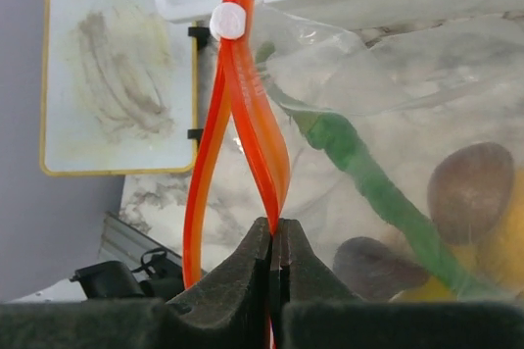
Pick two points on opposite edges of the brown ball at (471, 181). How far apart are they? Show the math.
Physical size ≈ 7.9 cm
Edges: (471, 145), (471, 243)
Size in pixels = 243 - 145 = 98 px
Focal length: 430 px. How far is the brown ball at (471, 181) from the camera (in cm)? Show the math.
Distance from the camera = focal length * physical size / size in pixels = 430 * 7.9 / 98 = 34.7 cm
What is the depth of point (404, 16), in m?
0.374
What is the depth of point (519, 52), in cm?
33.2
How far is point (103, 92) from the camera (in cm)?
57.9
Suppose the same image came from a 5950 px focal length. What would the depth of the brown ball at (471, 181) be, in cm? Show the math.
Distance from the camera = focal length * physical size / size in pixels = 5950 * 7.9 / 98 = 479.6 cm
